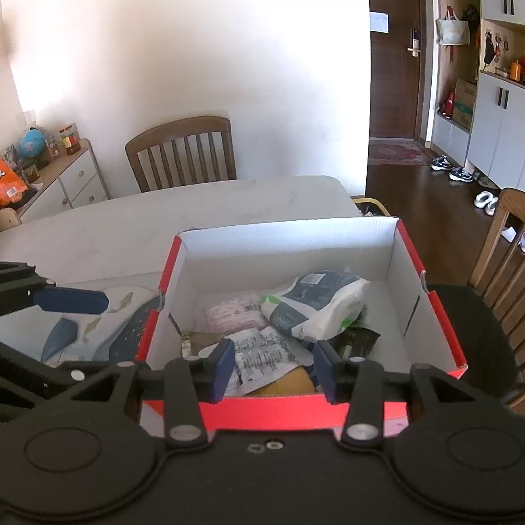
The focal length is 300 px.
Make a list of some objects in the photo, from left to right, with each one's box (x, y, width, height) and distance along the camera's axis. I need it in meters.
- white drawer cabinet: [19, 139, 90, 84]; 0.976 m
- glass jar: [59, 124, 22, 31]; 1.037 m
- wooden chair: [125, 116, 111, 76]; 1.174 m
- red and white box: [138, 217, 329, 213]; 0.389 m
- white printed packet: [199, 327, 114, 70]; 0.281 m
- white and blue package: [261, 271, 108, 71]; 0.315 m
- sneaker: [430, 155, 24, 16]; 2.167 m
- white drawer cabinet: [432, 114, 37, 52]; 2.110 m
- sneaker: [448, 168, 27, 15]; 2.014 m
- sneaker: [477, 172, 22, 19]; 1.945 m

